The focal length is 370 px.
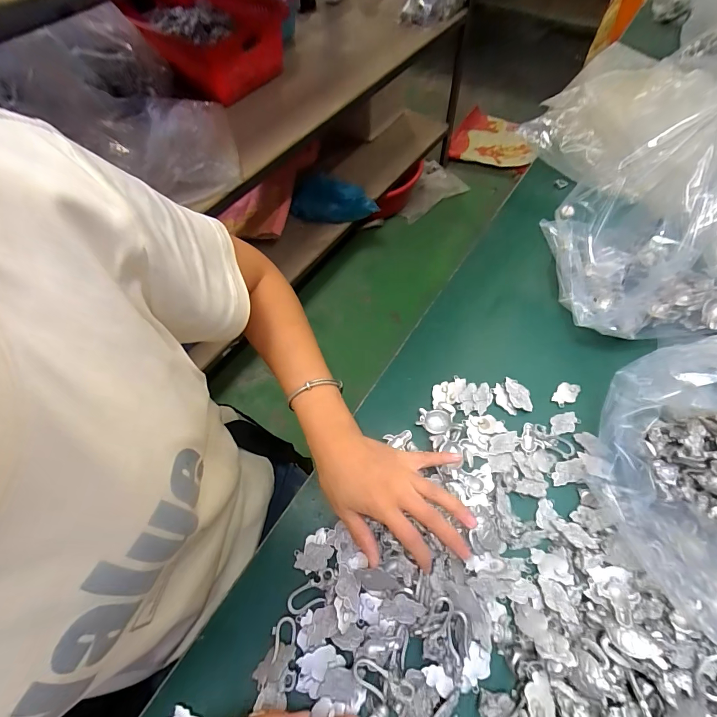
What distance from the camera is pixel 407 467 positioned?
1.147ft

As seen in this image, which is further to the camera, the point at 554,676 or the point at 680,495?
the point at 680,495

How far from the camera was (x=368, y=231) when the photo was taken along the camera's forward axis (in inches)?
57.96

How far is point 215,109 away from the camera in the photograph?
0.892 meters

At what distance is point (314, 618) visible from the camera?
0.318m

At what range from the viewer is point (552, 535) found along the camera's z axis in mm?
349

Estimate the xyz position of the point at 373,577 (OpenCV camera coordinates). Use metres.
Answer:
(0.013, 0.193, 0.323)

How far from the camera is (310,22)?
1.088 meters

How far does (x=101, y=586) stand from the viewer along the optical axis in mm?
197

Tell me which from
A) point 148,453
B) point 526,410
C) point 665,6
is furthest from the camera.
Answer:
point 665,6

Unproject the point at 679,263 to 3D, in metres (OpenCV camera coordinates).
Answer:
(0.323, -0.096, 0.369)

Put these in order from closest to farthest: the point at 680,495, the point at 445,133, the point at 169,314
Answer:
the point at 169,314 < the point at 680,495 < the point at 445,133

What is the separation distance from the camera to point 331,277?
4.309 ft

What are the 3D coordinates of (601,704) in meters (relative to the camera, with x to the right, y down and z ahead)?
(0.181, 0.258, 0.273)

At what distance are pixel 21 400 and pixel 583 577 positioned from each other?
0.419m

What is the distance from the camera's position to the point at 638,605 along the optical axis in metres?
0.293

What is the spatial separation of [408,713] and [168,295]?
35.7cm

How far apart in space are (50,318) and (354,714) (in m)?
0.353

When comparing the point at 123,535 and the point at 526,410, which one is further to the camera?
the point at 526,410

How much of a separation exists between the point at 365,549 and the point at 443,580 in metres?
0.073

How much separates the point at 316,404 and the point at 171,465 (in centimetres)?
15.6

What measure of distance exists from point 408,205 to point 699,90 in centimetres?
103.4

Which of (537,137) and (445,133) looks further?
(445,133)
